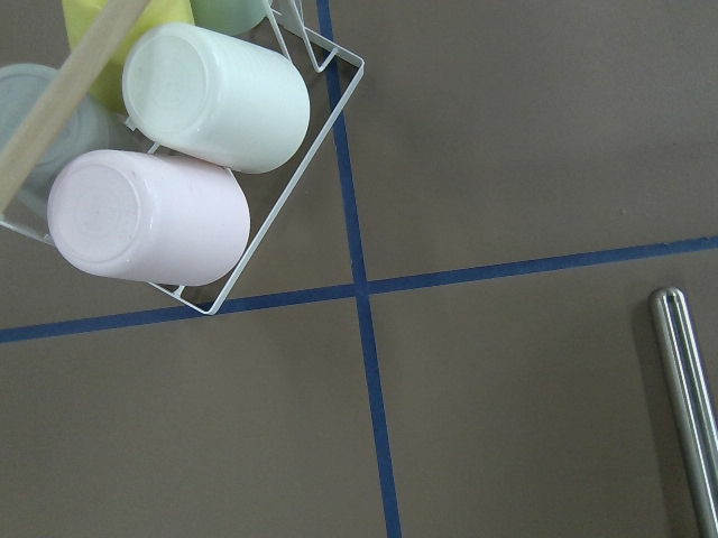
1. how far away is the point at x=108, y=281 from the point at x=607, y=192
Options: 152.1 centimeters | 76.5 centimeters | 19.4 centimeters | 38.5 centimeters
38.5 centimeters
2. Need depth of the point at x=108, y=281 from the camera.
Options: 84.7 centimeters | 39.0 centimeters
39.0 centimeters
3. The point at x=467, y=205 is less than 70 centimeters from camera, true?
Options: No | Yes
Yes
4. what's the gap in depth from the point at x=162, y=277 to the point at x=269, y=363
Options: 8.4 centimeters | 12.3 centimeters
12.3 centimeters
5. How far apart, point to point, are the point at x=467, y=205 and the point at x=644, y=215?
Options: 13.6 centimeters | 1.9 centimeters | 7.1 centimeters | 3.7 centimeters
13.6 centimeters
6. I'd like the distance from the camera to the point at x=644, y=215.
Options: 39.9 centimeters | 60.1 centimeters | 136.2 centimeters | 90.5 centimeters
39.9 centimeters
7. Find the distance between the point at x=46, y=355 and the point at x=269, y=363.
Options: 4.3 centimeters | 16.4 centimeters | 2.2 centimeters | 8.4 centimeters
16.4 centimeters
